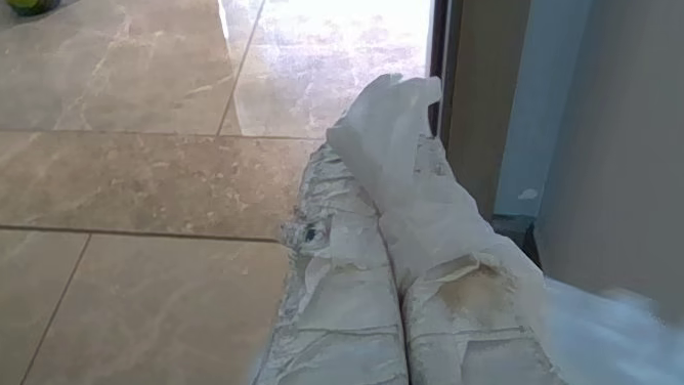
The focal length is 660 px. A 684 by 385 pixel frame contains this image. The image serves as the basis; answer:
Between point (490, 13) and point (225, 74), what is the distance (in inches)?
31.02

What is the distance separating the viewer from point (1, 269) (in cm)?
105.2

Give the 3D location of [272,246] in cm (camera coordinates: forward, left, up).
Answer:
(108.0, 11.7, -8.8)

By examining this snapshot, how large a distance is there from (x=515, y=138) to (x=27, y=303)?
767 mm

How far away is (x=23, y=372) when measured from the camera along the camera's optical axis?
917 mm

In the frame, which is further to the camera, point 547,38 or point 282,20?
point 282,20

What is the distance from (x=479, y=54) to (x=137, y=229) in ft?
2.090

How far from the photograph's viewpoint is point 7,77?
1.443 m

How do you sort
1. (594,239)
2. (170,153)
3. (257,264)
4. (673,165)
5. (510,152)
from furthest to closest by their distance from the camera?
(170,153) > (257,264) > (510,152) > (594,239) > (673,165)

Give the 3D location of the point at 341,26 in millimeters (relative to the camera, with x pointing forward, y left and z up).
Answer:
(1545, 6, 389)

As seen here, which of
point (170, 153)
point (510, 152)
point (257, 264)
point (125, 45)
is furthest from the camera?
point (125, 45)

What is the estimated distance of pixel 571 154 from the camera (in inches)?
32.71

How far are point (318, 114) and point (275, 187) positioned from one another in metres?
0.223

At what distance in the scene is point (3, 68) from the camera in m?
1.471

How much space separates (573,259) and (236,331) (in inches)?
18.80

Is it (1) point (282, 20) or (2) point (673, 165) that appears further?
(1) point (282, 20)

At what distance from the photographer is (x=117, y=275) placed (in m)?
1.036

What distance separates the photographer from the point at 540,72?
2.704 ft

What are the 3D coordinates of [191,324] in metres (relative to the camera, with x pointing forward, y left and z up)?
(0.970, 0.225, -0.195)

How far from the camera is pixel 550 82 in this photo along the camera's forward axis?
838mm

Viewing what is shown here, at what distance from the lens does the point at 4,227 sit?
111.5 centimetres

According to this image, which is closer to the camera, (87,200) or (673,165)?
(673,165)

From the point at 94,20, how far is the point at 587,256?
1.316 m
